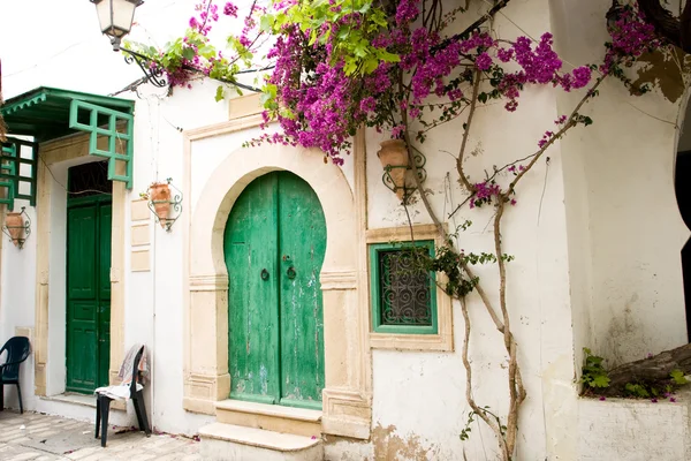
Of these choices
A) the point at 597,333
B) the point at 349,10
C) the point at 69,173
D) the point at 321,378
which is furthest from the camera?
the point at 69,173

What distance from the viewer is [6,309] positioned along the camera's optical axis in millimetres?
6984

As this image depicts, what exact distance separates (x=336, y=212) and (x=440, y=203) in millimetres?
892

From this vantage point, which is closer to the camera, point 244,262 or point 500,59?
point 500,59

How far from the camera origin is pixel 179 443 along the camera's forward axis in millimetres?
5035

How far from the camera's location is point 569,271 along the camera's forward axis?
3.48 metres

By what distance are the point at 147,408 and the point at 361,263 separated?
284 cm

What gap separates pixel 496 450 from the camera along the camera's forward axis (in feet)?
12.0

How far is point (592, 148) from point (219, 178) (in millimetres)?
3211

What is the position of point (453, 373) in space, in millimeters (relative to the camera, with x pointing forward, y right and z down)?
(3842, 751, 1001)

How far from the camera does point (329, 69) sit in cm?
379

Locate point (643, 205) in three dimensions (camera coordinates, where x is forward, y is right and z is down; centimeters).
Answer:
(394, 213, -18)

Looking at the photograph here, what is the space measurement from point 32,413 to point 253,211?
12.9 ft

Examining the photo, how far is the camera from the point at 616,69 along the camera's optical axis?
13.0 ft

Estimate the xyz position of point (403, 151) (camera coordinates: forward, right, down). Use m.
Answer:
(4.02, 0.43, -0.58)

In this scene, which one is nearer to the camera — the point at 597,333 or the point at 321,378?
the point at 597,333

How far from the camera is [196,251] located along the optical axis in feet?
17.3

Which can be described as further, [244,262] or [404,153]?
[244,262]

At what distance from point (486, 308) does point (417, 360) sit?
65 centimetres

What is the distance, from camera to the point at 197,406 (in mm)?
5090

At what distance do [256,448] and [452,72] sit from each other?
3.21 m

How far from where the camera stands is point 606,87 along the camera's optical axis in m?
4.05

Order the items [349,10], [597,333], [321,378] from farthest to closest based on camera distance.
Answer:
[321,378] > [597,333] > [349,10]
